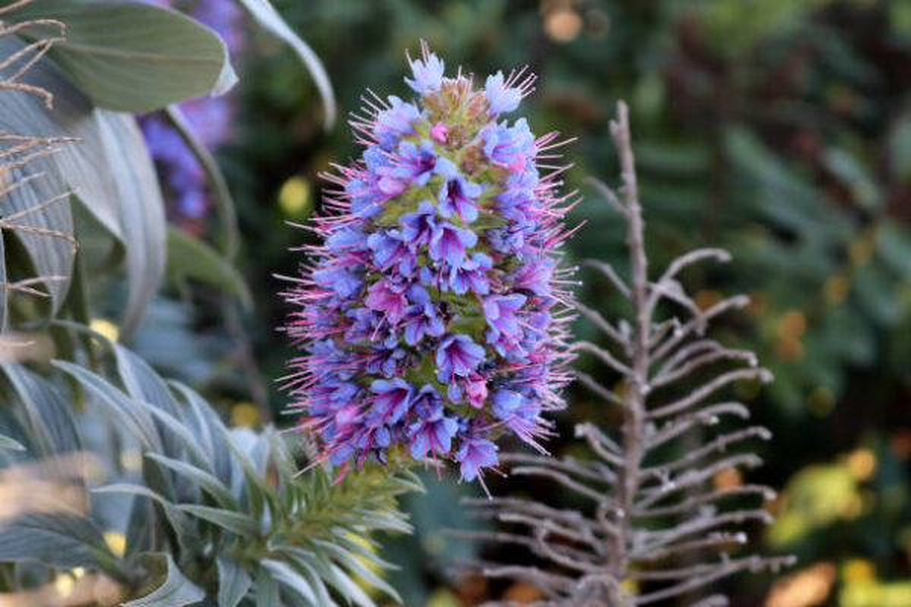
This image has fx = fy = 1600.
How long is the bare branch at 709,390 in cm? Around 4.5 cm
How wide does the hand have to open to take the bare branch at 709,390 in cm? Around 0.4 cm
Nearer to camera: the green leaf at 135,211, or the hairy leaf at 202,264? The green leaf
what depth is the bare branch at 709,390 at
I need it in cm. Around 56.9 cm
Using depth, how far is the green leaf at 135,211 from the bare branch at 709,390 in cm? Around 23.3 cm
